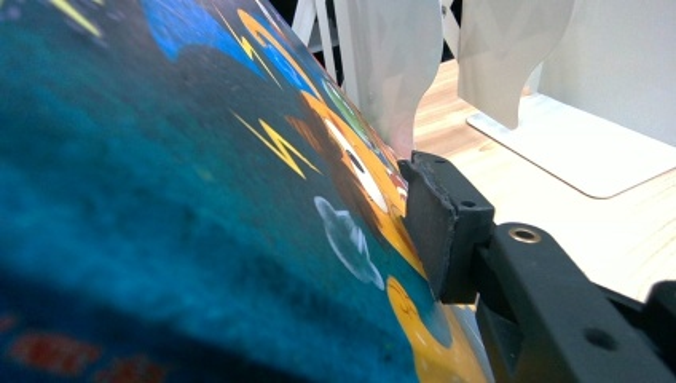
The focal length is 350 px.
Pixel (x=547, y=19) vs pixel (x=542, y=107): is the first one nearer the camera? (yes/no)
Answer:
Yes
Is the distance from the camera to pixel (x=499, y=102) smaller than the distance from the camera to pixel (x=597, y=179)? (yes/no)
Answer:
No
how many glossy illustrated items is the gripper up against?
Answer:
there's just one.
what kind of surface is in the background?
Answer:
a light wood-look tabletop
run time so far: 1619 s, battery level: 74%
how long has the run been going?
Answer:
it's been going for 1619 seconds.
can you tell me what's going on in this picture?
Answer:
a black gripper is at the edge of a glossy dark blue item with cartoon art on it, with white wavy-edged panels standing behind.
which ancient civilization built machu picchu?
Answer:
the inca built machu picchu.
